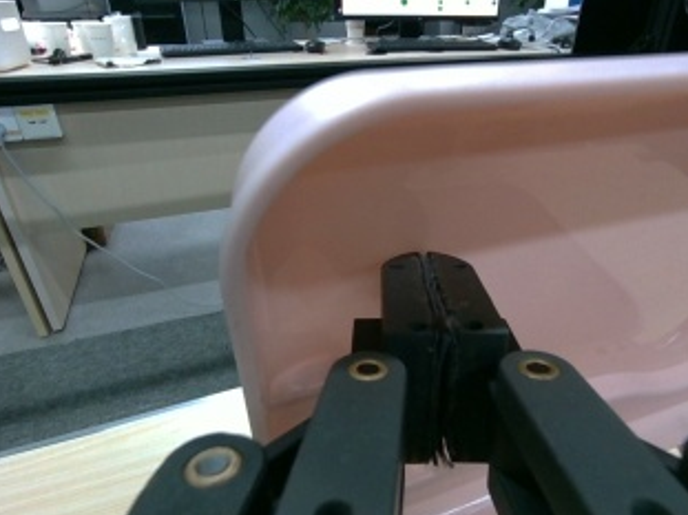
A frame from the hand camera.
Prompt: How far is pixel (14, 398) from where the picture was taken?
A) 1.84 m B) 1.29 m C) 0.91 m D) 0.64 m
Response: B

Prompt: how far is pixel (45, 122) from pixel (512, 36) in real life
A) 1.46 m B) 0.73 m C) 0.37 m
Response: A

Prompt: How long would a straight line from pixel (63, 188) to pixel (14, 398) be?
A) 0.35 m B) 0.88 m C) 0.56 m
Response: C

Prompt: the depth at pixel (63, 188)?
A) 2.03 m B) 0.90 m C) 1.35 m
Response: C

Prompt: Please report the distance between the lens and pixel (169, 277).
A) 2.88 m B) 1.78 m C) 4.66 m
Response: B

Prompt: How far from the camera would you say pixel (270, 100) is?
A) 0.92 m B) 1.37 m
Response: B

